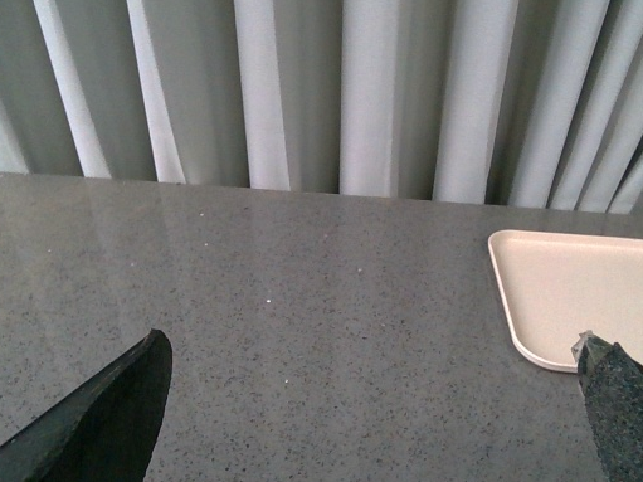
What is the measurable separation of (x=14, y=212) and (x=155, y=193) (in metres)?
0.181

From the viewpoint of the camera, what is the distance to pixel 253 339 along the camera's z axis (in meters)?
0.451

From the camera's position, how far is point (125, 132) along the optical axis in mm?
730

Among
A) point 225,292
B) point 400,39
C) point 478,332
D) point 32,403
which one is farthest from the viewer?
point 400,39

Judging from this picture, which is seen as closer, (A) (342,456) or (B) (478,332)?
(A) (342,456)

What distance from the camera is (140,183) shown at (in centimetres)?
74.5

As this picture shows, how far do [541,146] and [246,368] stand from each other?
0.468 metres

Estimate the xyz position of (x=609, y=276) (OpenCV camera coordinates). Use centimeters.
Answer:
(31.3, 3.8, 54.0)

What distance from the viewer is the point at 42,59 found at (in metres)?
0.681

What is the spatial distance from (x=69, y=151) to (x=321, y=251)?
1.494ft

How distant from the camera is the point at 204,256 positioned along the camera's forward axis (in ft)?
1.873

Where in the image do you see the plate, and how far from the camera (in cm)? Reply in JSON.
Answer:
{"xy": [628, 300], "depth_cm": 50.1}

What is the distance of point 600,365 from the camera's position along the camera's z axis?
0.301 feet

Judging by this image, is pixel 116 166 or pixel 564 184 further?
pixel 116 166

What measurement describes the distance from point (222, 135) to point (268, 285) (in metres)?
0.295

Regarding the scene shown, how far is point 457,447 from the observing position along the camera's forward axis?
355mm

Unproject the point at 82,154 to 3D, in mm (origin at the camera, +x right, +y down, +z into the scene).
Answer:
(-350, -127, 735)

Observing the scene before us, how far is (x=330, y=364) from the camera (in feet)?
1.395
